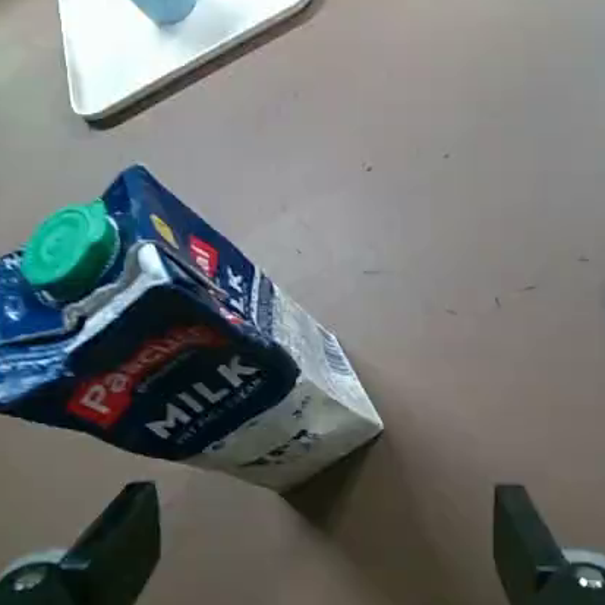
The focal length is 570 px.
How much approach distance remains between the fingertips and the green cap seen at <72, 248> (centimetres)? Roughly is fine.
3cm
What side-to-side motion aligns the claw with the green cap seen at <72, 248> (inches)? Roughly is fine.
left by 3in
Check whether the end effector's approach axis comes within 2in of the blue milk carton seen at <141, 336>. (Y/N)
N
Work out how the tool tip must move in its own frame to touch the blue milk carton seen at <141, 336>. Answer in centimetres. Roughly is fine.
left by 6cm, up by 4cm, forward by 2cm
